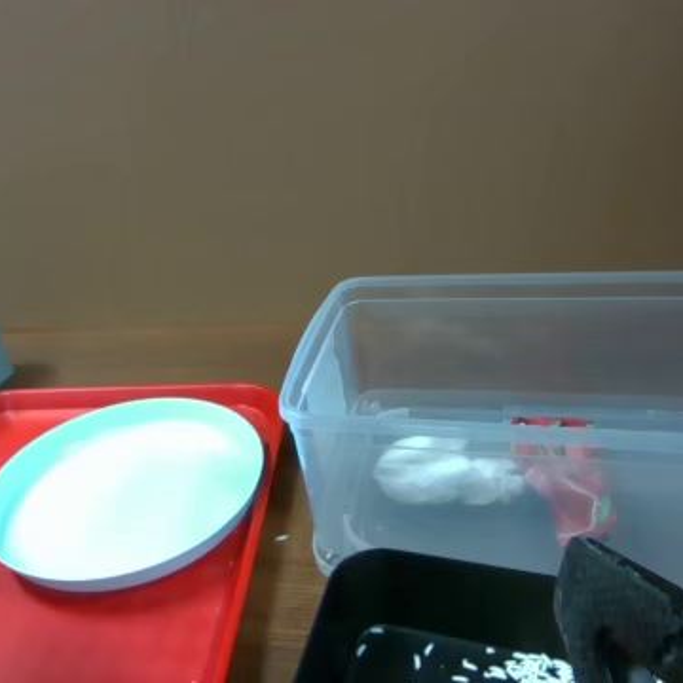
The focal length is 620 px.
The planar move that aligns the end effector with the red tray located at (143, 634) is 2.4 inches left and 7.6 inches down.
In the pointing direction, the distance still to close between the jaws and the red tray is 5.8 inches.
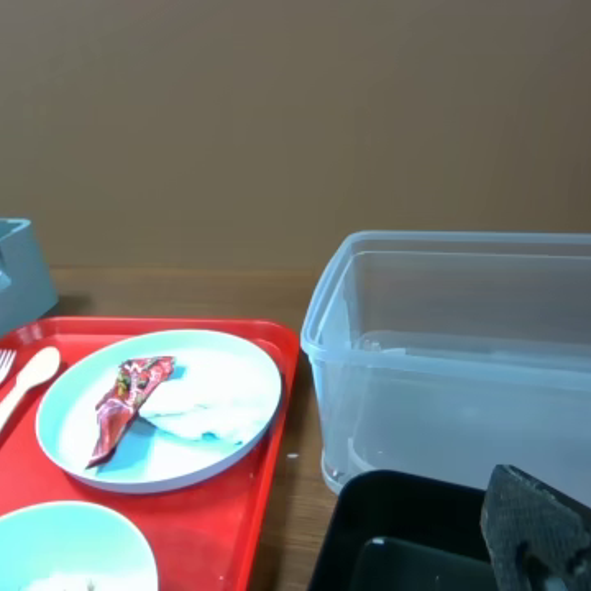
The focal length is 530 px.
The planar move that aligns the end effector with the red tray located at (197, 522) is 0.7 inches left and 7.1 inches down.
In the pointing direction, the distance still to close between the jaws and the red tray is 6.2 inches.
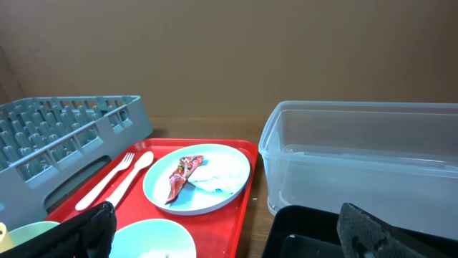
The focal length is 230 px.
The planar move that aligns the end effector with the red tray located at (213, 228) is 0.7 inches left and 7.1 inches down.
In the pointing direction, the distance still to close between the jaws and the red tray is 6.2 inches.
